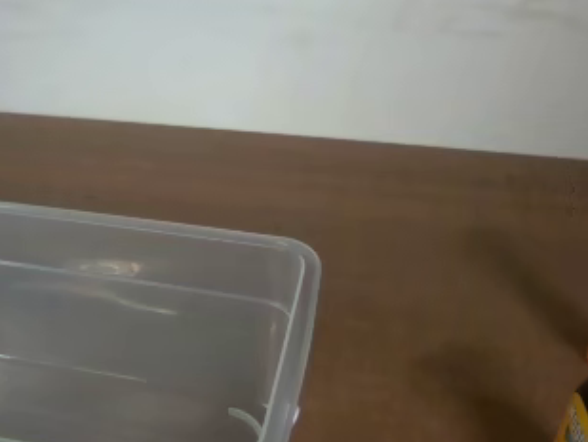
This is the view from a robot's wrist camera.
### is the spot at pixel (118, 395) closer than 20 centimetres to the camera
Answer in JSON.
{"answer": false}

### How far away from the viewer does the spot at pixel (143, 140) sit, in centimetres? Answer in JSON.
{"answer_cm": 60.9}

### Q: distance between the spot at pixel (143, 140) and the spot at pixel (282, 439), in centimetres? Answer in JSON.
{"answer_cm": 46.7}

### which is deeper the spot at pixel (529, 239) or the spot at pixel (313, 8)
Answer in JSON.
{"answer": "spot at pixel (313, 8)"}

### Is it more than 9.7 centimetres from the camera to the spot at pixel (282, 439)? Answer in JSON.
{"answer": true}

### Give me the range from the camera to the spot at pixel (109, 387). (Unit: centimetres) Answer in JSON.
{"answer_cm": 32.9}

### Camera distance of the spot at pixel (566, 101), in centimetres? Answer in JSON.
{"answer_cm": 58.1}

